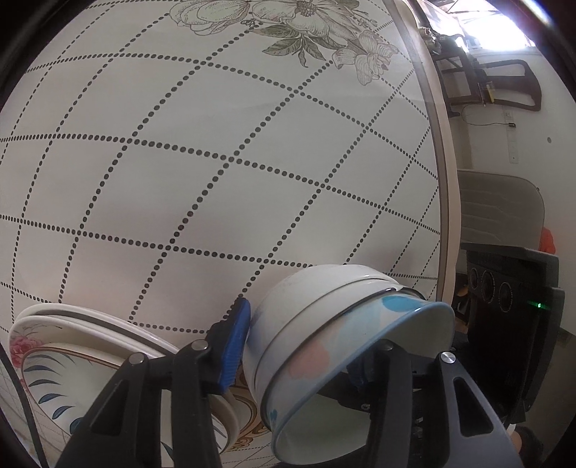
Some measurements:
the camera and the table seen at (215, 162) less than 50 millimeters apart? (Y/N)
N.
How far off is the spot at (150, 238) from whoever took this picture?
~110 millimeters.
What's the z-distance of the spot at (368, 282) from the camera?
~99 millimeters.
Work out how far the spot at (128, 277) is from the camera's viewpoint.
~108 millimeters.
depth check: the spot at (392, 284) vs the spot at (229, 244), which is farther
The spot at (229, 244).
